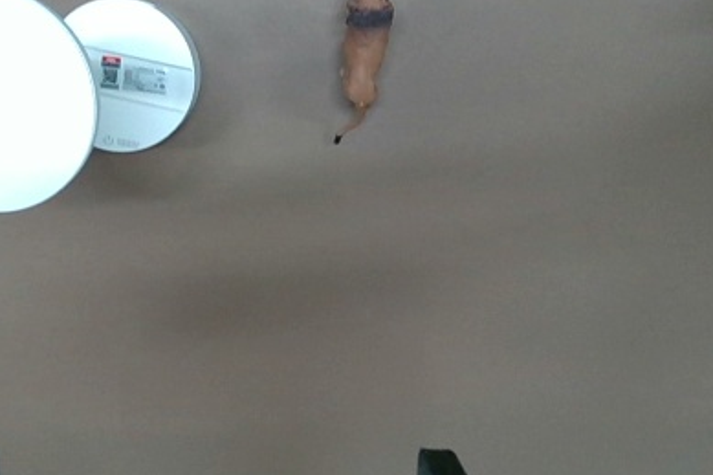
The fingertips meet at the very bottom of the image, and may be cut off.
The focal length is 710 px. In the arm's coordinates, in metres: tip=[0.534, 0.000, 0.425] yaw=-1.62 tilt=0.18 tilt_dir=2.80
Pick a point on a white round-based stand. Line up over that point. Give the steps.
White round-based stand: pixel (145, 65)
Spot straight below the gripper: (269, 135)
Error right in the image ≈ -0.093 m
Error up in the image ≈ 0.060 m
Image right, in the arm's axes = (cos(yaw), sin(yaw)) = (cos(-1.62), sin(-1.62)) = (-0.049, -0.999)
Image up, in the arm's axes = (-sin(yaw), cos(yaw)) = (0.999, -0.049)
Move = error right × image right + error up × image up = -0.093 × (-0.049, -0.999) + 0.060 × (0.999, -0.049) = (0.064, 0.090) m
Target = tip + move = (0.534, 0.000) + (0.064, 0.090) = (0.598, 0.090) m
Length of the move = √(0.064² + 0.090²) = 0.110 m
Lined up already (within 0.02 m)? 0.110 ≥ 0.02, so no
